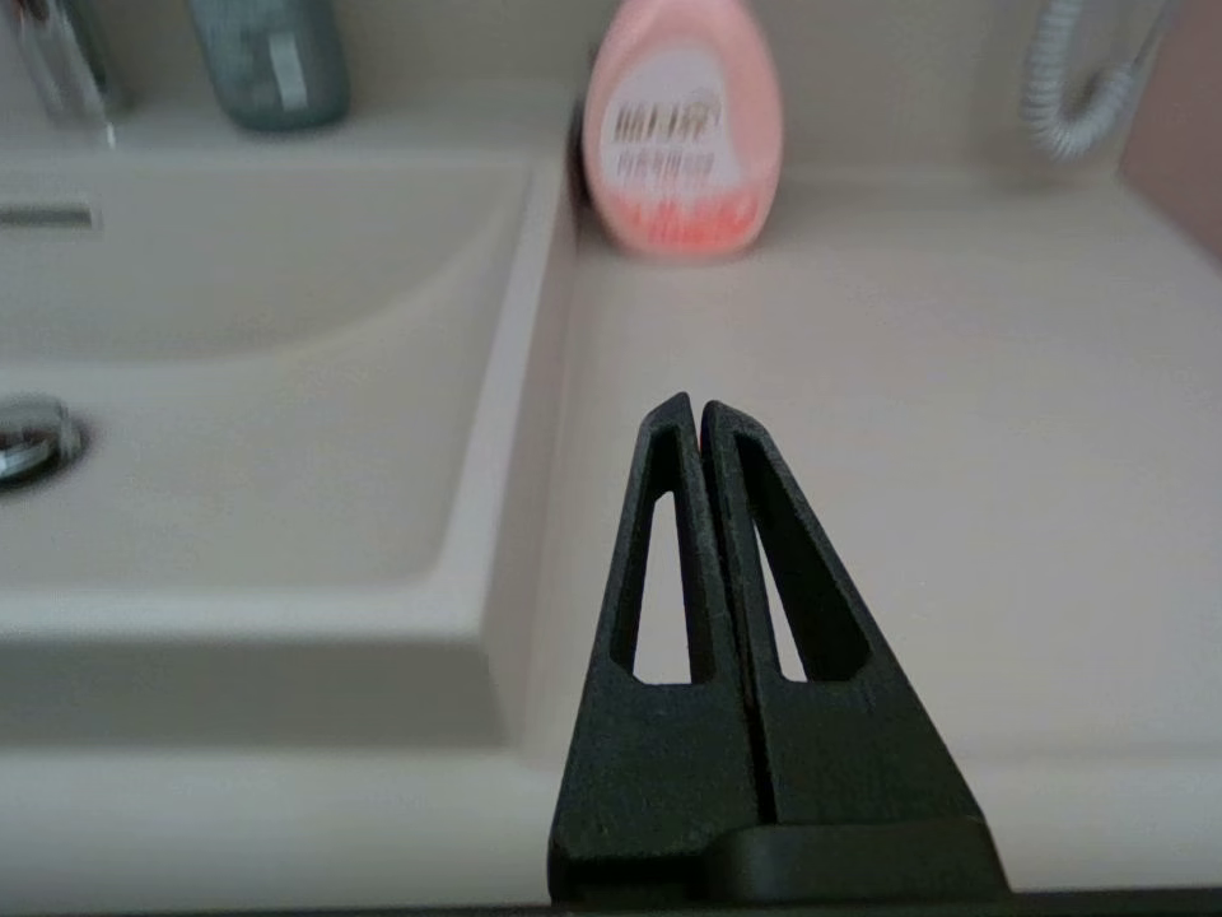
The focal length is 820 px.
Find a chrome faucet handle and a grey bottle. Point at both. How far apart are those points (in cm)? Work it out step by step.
Chrome faucet handle: pixel (66, 55), depth ≈ 47.6 cm
Grey bottle: pixel (270, 40), depth ≈ 43.8 cm
Gap across the image ≈ 13.8 cm
Depth gap = 47.6 - 43.8 = 3.8 cm
Straight-line distance = √(gap across the image² + depth gap²) = √(13.8² + 3.8²) = 14.3 cm
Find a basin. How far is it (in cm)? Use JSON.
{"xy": [276, 307], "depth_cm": 48.5}
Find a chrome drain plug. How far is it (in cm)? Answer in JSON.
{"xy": [10, 443], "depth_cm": 43.5}
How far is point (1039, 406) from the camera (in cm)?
38.0
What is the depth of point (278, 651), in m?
0.225
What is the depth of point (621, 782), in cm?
7.2
